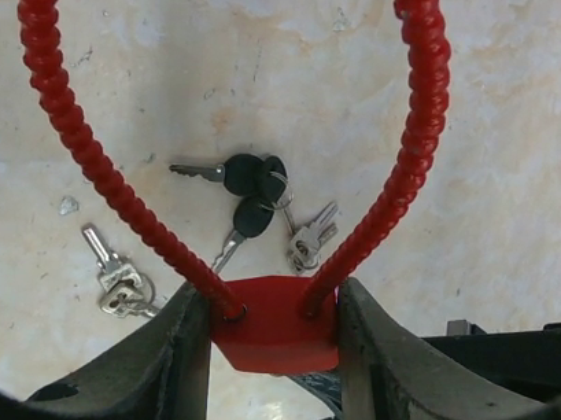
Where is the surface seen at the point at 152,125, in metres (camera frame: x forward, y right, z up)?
(0.252, -0.060, 0.040)

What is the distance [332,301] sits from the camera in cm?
14.2

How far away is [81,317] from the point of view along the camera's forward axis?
0.259 metres

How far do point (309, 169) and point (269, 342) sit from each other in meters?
0.185

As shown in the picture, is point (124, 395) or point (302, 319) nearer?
point (124, 395)

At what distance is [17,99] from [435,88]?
0.184 metres

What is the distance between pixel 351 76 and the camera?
0.310 m

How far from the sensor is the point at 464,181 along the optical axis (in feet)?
1.306

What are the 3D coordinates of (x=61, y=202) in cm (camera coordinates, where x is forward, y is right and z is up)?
(23.8, -9.8, 0.3)

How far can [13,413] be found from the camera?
40mm

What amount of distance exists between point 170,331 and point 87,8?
171mm

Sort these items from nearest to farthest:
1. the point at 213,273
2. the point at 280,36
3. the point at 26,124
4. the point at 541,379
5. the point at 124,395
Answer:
the point at 124,395
the point at 213,273
the point at 541,379
the point at 26,124
the point at 280,36

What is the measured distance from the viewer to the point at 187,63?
25.3 centimetres

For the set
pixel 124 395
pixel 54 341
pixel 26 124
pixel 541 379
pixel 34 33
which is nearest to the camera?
pixel 124 395

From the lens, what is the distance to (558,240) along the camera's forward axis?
506 mm

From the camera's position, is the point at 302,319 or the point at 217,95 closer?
the point at 302,319

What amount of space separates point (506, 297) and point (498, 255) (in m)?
0.051

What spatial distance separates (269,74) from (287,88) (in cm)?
1.4

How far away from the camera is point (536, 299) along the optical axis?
515 millimetres

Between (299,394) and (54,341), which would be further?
(299,394)

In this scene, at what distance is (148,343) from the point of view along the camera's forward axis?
0.095m

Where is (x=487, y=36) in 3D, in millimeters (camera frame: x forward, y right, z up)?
(366, 141, 118)

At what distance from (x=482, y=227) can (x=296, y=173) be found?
0.646 ft
